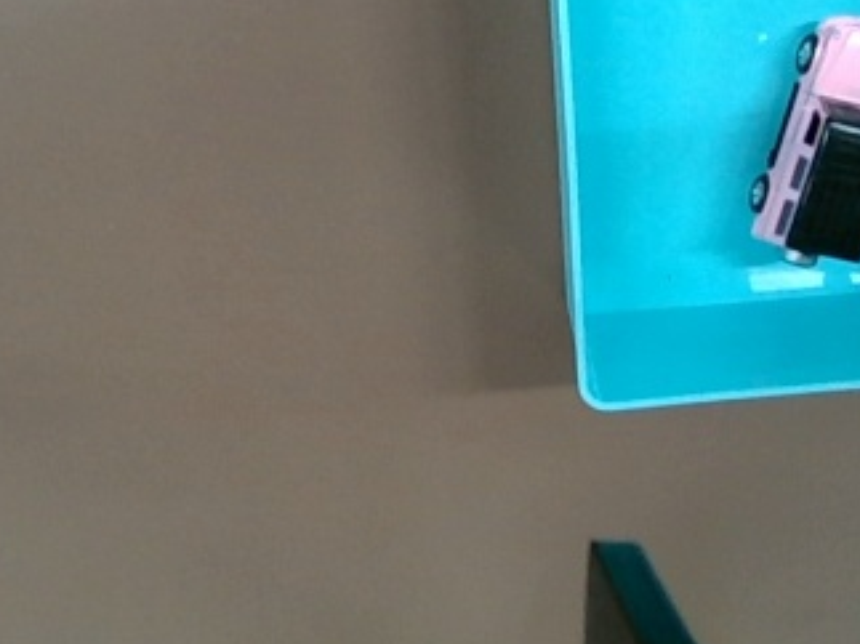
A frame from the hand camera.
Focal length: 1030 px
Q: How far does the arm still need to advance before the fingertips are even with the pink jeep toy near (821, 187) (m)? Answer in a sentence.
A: Ignoring sideways offset, the pink jeep toy near (821, 187) is ahead of the fingertips along the tool axis by 0.328 m.
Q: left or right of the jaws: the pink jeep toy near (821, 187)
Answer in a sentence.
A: In the photo, the pink jeep toy near (821, 187) is found to the right of the gripper.
